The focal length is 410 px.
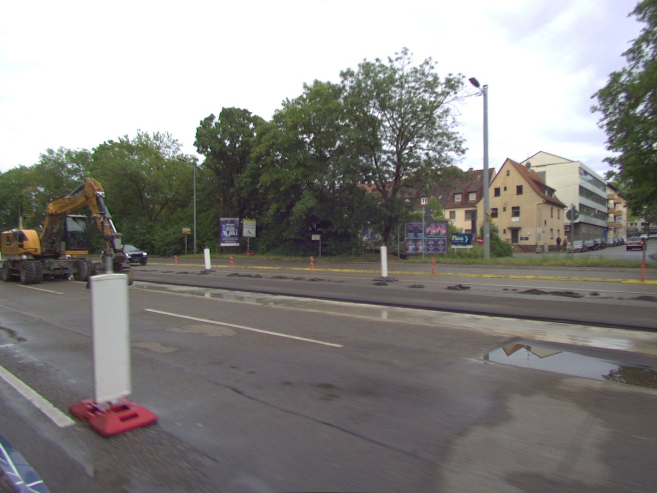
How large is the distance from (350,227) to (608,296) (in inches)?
989

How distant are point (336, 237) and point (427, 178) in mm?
9939

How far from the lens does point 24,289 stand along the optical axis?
16.7 metres

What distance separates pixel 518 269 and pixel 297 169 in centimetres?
1912

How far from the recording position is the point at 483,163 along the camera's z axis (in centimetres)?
2399

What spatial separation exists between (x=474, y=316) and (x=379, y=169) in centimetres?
2144

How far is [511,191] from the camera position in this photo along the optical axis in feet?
184

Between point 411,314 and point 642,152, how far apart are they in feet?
89.6

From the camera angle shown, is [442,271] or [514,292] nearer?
[514,292]

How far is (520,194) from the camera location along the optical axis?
55466 mm

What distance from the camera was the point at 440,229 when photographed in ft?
111

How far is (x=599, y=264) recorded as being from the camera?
19.2 meters

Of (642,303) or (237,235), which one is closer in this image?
(642,303)

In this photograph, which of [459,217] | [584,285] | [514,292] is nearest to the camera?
[514,292]

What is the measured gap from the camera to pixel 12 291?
1594 centimetres

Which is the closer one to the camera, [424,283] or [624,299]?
[624,299]

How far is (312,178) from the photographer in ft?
108

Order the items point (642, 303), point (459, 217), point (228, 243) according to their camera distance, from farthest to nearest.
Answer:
point (459, 217), point (228, 243), point (642, 303)

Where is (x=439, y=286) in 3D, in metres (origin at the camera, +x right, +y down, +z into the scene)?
(3.62, 1.28, 13.39)

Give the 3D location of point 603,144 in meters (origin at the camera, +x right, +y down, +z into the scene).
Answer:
(19.51, -6.99, 29.14)

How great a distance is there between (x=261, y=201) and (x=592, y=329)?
125 feet

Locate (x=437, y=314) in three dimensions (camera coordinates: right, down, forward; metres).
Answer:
(2.35, 1.42, 8.85)

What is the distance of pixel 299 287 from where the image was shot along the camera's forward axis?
14.4 m
